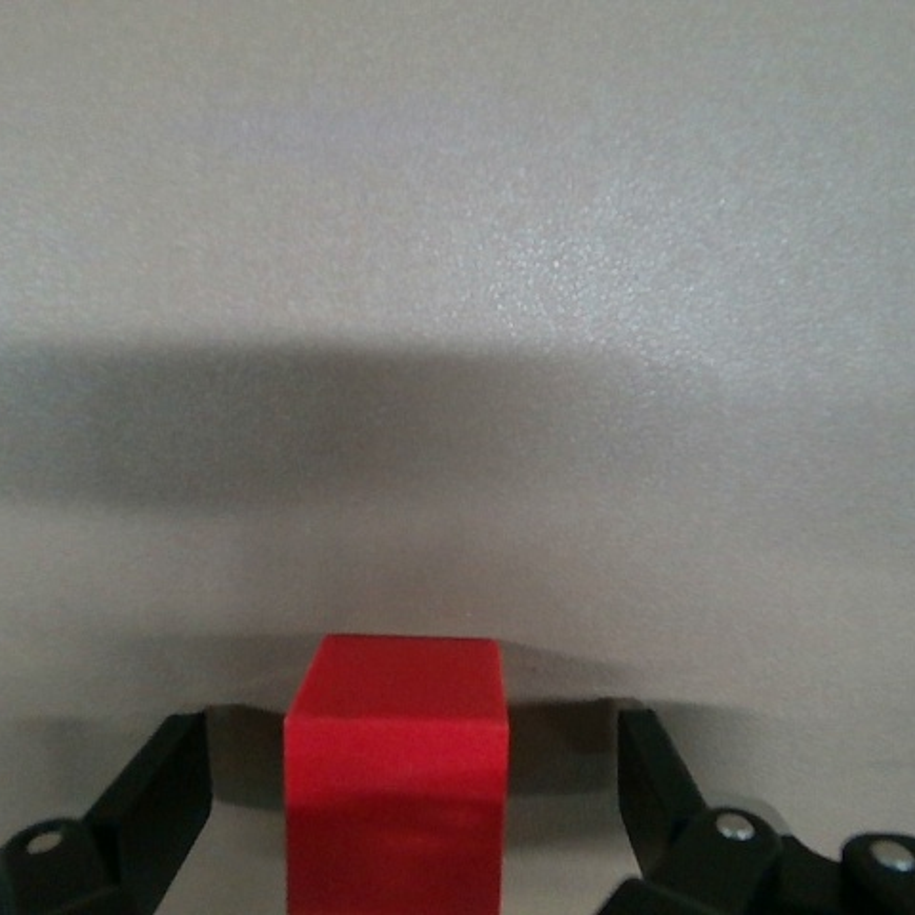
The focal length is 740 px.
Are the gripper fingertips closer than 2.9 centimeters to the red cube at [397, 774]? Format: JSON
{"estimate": false}
